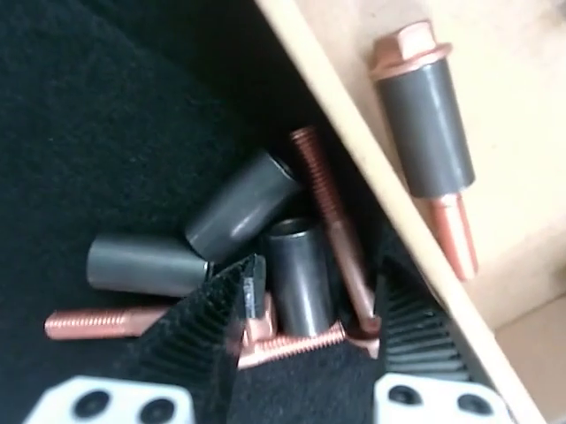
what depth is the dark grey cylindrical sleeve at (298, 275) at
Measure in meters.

0.128 meters

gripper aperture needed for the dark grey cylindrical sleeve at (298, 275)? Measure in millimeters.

20 millimeters

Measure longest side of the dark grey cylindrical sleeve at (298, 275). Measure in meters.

0.039 meters

